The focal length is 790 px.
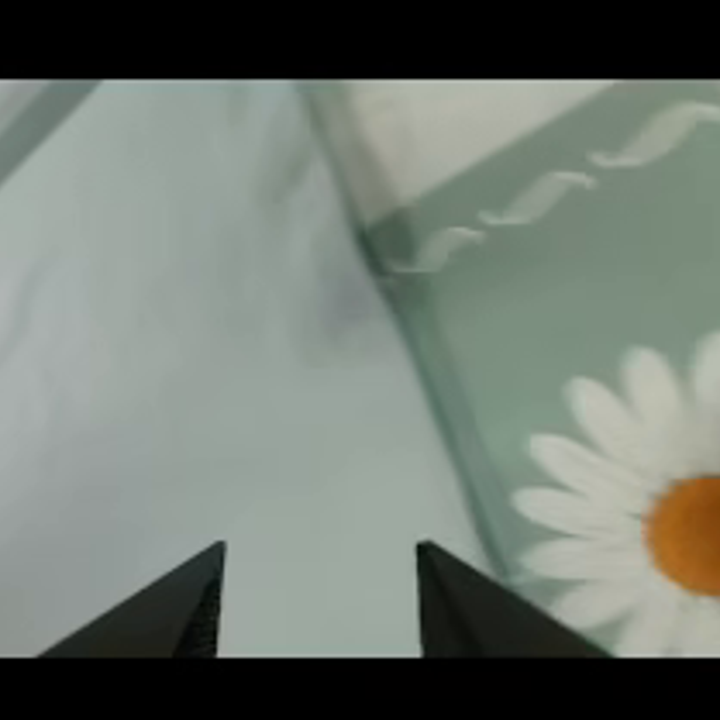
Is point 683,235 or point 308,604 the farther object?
point 308,604

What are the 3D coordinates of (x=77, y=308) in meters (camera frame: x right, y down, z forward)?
(-0.135, -0.025, 0.372)

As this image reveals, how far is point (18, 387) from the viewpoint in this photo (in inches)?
16.00

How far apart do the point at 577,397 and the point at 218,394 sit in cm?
15.2

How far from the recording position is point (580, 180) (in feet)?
0.803

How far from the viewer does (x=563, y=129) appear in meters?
0.245

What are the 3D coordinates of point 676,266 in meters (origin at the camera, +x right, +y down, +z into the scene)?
(0.091, -0.026, 0.236)

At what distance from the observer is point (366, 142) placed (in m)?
0.279

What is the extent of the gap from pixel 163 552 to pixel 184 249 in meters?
0.149

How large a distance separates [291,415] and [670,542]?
0.147 metres

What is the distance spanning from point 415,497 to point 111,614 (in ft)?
0.555

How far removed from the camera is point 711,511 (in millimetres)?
245

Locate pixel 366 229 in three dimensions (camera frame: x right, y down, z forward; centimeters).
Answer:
(0.2, -4.6, 28.5)

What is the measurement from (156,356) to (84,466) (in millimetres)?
85

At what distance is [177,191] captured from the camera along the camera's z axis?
326mm

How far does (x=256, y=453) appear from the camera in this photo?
13.08 inches

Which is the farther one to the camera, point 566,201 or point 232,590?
point 232,590

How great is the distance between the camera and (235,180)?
1.018 ft

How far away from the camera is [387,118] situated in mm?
273

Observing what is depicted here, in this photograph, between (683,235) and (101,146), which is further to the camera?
(101,146)

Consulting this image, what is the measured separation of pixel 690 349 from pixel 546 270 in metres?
0.049
